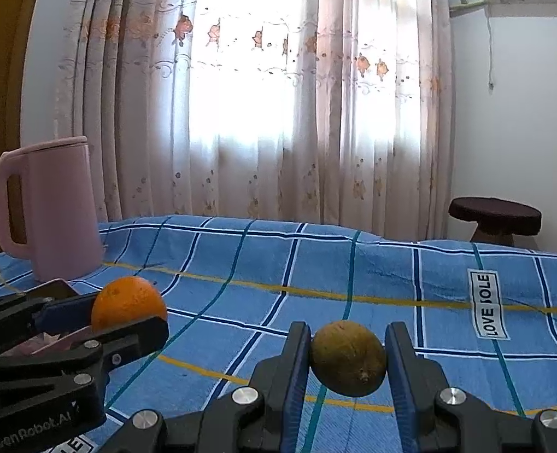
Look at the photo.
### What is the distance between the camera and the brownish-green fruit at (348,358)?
4.0 inches

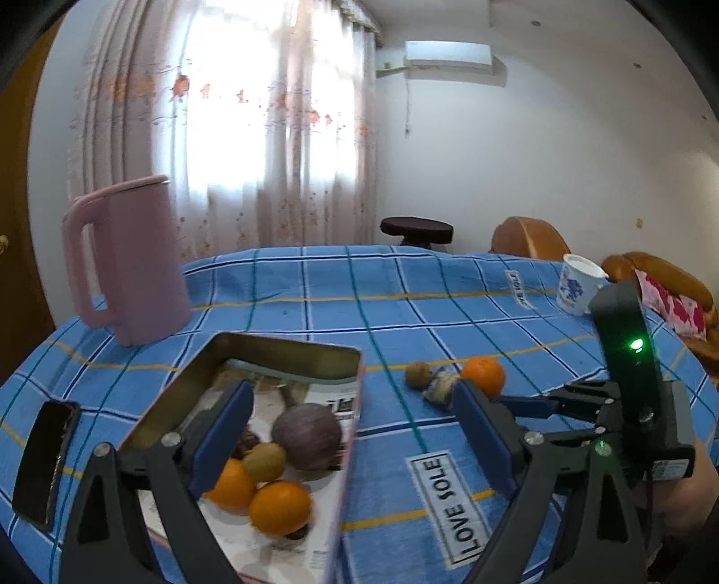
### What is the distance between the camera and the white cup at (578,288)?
15.0 inches

